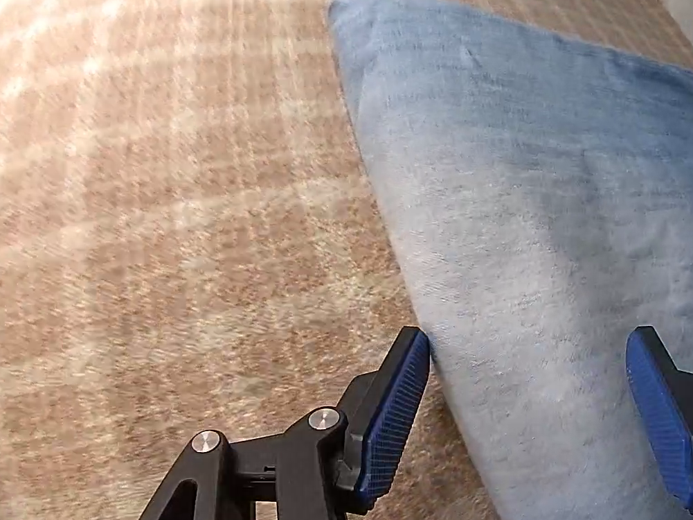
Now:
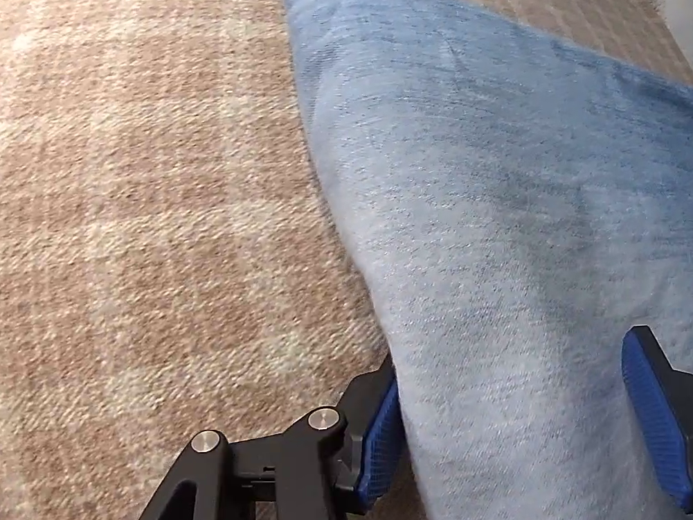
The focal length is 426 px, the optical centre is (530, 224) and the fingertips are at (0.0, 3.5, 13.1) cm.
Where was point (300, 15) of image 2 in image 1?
[343, 28]
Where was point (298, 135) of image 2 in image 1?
[348, 128]
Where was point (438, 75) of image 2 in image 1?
[459, 73]
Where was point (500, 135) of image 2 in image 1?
[512, 116]
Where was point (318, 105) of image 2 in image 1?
[363, 102]
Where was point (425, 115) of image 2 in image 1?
[451, 106]
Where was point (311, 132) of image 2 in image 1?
[358, 125]
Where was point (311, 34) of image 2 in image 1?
[354, 44]
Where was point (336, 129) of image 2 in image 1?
[382, 120]
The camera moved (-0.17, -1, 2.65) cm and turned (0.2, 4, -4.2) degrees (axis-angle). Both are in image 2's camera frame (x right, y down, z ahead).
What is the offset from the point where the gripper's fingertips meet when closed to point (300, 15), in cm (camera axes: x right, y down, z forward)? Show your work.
Same point in image 1: (343, 28)
Lens distortion: too large to triangulate
Depth by eye ≈ 12.6 cm
Right of the camera ≈ -8.5 cm
Down from the camera ≈ -7.7 cm
Offset = (right, down, depth) - fingertips = (-8.5, -7.7, 12.6) - (0.0, 3.5, 13.1) = (-8.5, -11.2, -0.5) cm
Between the fingers? no
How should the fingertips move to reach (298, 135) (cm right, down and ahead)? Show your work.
Same point in image 1: (348, 128)
Lens distortion: too large to triangulate
Depth by eye ≈ 12.5 cm
Right of the camera ≈ -7.8 cm
Down from the camera ≈ -3.0 cm
Offset = (right, down, depth) - fingertips = (-7.8, -3.0, 12.5) - (0.0, 3.5, 13.1) = (-7.8, -6.5, -0.6) cm
Between the fingers? no
